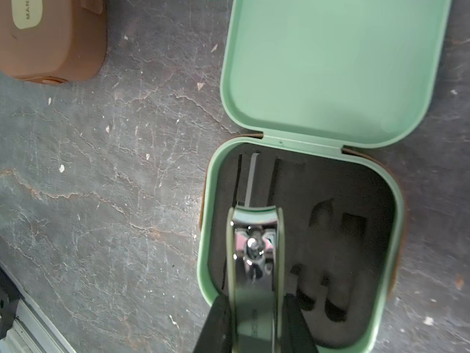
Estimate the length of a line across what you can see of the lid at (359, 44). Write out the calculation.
True size ≈ 11.5 cm
Endpoints: (230, 25), (438, 57)
Apparent size = √((438 - 230)² + (57 - 25)²) = 210 px
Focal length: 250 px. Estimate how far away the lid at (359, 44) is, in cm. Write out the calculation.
Depth = focal length × true size / apparent size = 250 × 11.5 / 210 = 13.7 cm
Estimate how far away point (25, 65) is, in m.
0.199
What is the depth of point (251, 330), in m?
0.086
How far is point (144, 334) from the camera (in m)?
0.213
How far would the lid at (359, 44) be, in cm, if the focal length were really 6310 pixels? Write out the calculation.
Depth = focal length × true size / apparent size = 6310 × 11.5 / 210 = 345.5 cm
